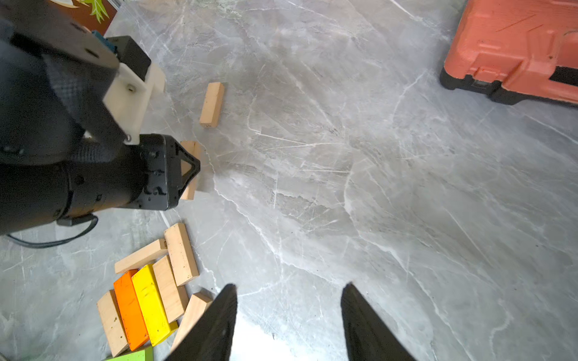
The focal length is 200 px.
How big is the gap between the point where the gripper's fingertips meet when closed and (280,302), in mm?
174

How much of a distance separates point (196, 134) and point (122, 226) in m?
0.184

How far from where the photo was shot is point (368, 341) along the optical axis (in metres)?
0.067

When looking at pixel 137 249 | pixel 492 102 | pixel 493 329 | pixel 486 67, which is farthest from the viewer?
pixel 137 249

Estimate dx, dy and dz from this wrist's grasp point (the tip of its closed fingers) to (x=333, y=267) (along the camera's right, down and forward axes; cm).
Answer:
(5.4, 4.7, 14.7)

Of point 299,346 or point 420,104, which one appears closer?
point 299,346

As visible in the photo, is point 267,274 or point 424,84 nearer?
point 267,274

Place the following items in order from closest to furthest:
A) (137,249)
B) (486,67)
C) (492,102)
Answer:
1. (486,67)
2. (492,102)
3. (137,249)

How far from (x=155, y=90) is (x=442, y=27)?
39.7 centimetres

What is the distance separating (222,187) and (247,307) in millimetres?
156

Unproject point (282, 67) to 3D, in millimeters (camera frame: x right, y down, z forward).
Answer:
(-9, -179, 347)

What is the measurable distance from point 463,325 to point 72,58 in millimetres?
345

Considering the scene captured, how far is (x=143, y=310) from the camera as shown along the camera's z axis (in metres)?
0.267

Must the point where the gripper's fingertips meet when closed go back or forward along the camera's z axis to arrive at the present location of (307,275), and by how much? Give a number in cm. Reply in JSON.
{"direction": "forward", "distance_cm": 15.1}

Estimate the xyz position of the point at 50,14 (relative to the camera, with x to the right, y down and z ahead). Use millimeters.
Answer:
(-115, -74, 98)

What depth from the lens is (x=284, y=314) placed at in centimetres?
24.0

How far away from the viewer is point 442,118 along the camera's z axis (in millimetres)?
262

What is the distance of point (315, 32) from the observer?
1.156 ft

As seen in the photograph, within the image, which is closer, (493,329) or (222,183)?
(493,329)

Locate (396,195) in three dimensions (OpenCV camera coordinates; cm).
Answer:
(13.4, 1.8, 24.9)

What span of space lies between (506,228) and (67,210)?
389mm

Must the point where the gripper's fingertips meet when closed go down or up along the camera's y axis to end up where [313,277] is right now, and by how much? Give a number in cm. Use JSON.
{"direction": "down", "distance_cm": 6.0}

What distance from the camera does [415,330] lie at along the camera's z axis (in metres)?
0.209

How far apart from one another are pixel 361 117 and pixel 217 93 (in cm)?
23.6

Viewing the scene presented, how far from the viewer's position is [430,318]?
20.9 cm

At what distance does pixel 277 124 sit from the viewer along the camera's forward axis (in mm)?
317

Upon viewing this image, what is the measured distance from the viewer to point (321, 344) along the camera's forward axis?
22.4 centimetres
